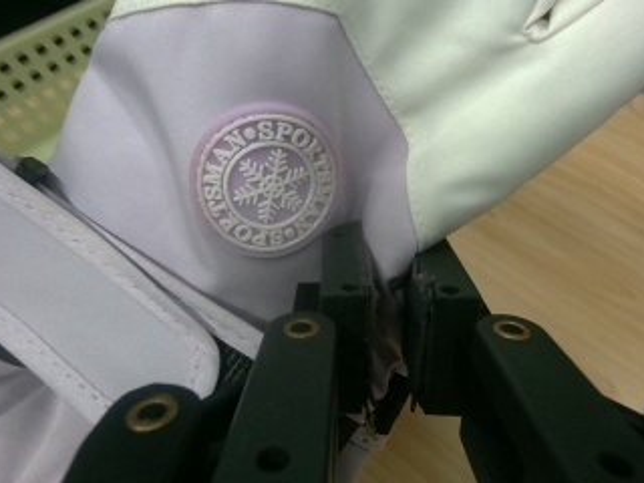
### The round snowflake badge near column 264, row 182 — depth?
95 millimetres.

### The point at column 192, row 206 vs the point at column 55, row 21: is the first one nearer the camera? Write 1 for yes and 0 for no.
1

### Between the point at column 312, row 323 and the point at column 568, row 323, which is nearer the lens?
The point at column 312, row 323.

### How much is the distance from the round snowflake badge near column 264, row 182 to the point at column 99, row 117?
40 millimetres.

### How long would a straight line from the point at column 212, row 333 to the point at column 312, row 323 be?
26 millimetres.

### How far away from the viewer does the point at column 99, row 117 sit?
98 millimetres.

